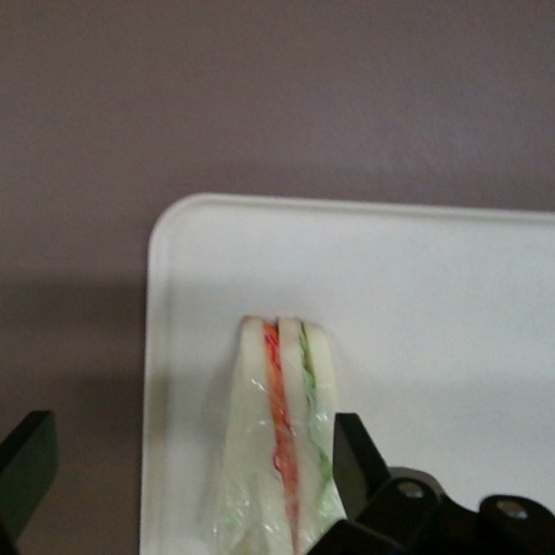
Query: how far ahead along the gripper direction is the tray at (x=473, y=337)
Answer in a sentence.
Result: Ignoring sideways offset, the tray at (x=473, y=337) is ahead of the fingertips along the tool axis by 11.1 centimetres.
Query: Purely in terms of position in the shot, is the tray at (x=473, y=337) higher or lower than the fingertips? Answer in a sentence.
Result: The tray at (x=473, y=337) is higher in the shot.
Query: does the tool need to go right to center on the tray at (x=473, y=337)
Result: yes
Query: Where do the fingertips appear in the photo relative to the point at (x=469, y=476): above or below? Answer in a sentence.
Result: In the photo, the fingertips are above the point at (x=469, y=476).
